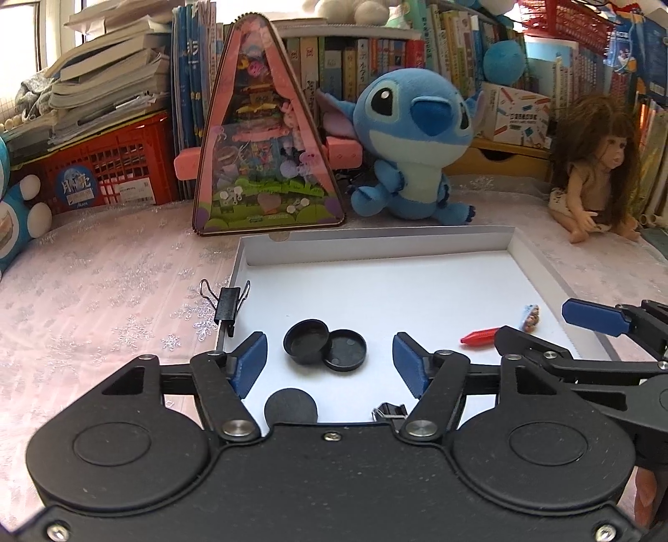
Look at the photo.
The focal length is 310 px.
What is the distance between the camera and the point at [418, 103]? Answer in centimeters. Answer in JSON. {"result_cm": 28.9}
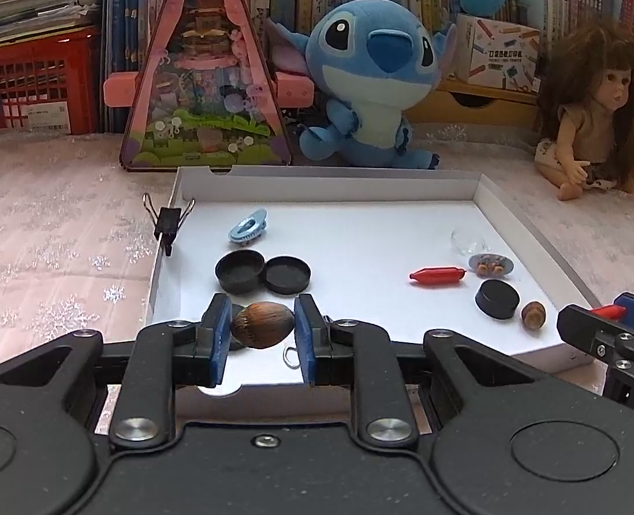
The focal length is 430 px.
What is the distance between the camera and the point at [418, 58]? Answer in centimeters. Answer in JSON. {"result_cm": 40.5}
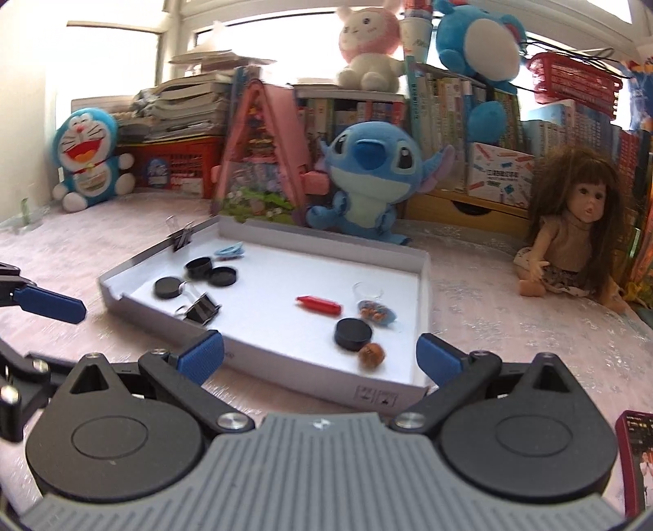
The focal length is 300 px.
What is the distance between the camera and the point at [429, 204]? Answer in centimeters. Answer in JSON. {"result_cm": 50.2}
